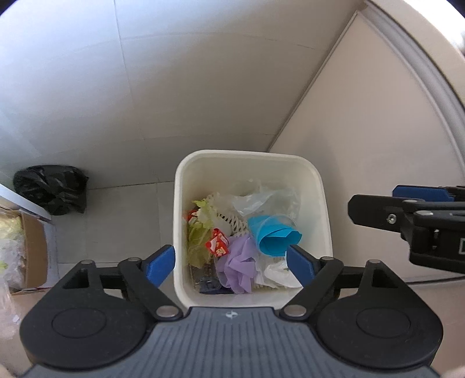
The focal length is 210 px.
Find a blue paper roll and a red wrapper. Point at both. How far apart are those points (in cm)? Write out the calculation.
Blue paper roll: pixel (273, 234), depth ≈ 29.5 cm
Red wrapper: pixel (217, 246), depth ≈ 31.9 cm
Difference across the image ≈ 8.4 cm
Depth difference = 31.9 − 29.5 = 2.4 cm
Straight-line distance = √(difference across the image² + depth difference²) = √(8.4² + 2.4²) = 8.7 cm
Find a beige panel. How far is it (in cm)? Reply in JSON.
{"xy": [378, 131], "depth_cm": 23.1}
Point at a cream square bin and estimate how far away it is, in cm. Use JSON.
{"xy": [250, 155], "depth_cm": 29.6}
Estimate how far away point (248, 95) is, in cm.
37.4
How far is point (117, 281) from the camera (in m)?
0.080
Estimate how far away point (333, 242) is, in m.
0.345
